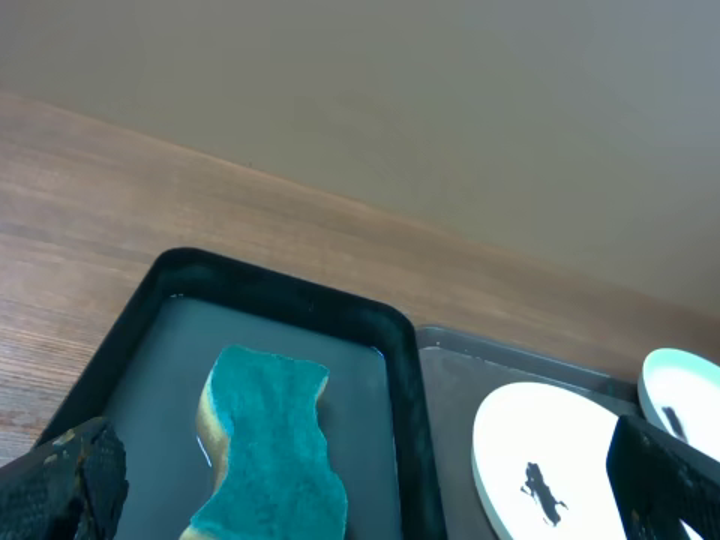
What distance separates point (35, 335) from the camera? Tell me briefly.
Roughly 0.286 m from the viewpoint.
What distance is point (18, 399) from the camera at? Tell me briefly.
Looks like 0.250 m.
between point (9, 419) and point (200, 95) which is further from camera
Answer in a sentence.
That's point (200, 95).
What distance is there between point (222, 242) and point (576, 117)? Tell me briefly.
Estimated: 0.430 m.
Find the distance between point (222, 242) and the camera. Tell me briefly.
0.436 m.
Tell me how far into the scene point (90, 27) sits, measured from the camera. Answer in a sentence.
Point (90, 27) sits about 0.500 m away.
